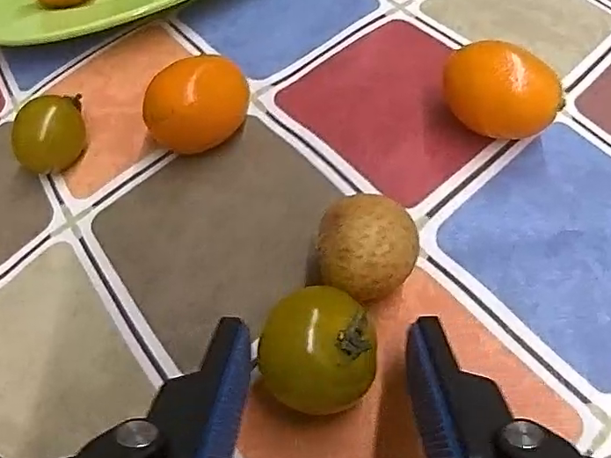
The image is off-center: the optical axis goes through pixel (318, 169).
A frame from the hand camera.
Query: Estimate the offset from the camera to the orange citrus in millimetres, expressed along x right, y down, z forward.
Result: [-40, -24, 157]
